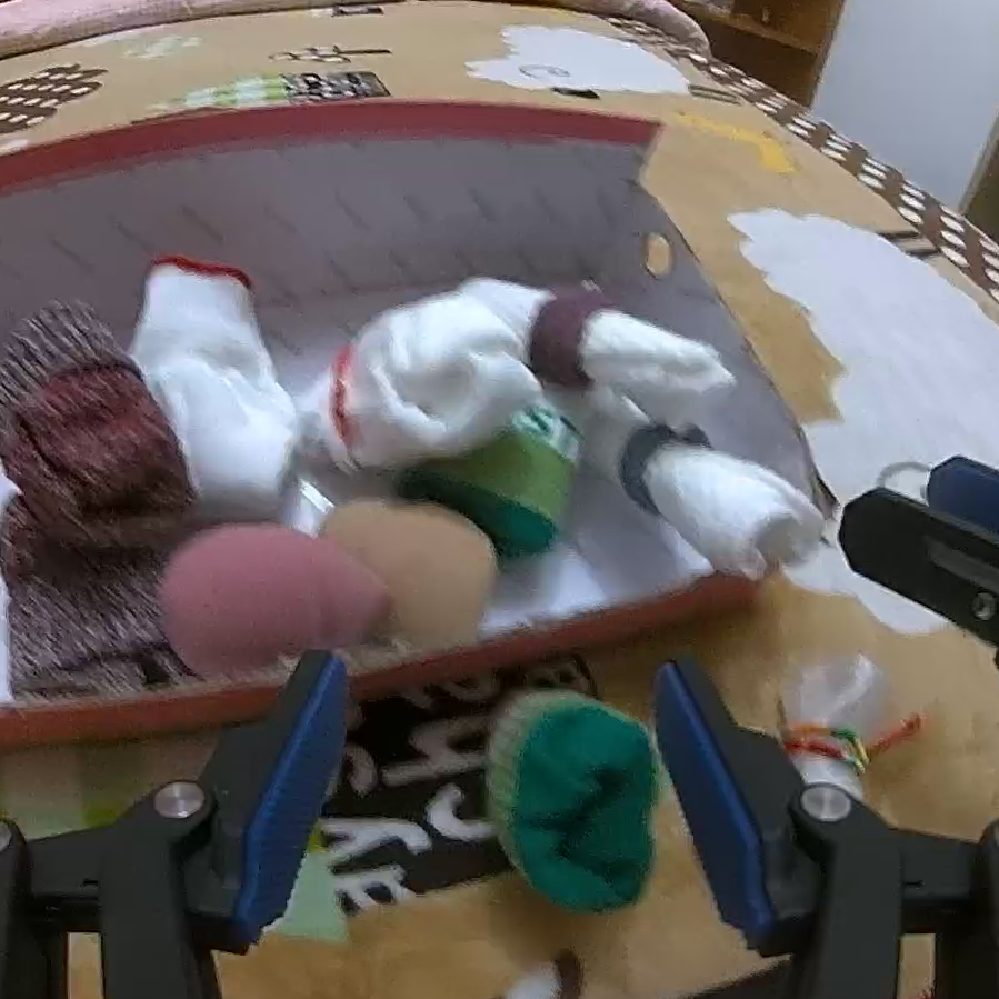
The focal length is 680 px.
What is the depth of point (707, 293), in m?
0.235
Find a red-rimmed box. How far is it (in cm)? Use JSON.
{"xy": [303, 125], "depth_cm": 19.5}
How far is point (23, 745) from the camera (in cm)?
14.9
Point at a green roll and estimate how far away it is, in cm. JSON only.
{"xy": [511, 476], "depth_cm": 19.3}
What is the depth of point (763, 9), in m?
1.672
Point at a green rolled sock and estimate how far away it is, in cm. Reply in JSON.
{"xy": [576, 798], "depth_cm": 13.2}
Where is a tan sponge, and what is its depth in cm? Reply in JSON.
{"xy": [412, 556], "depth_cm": 17.0}
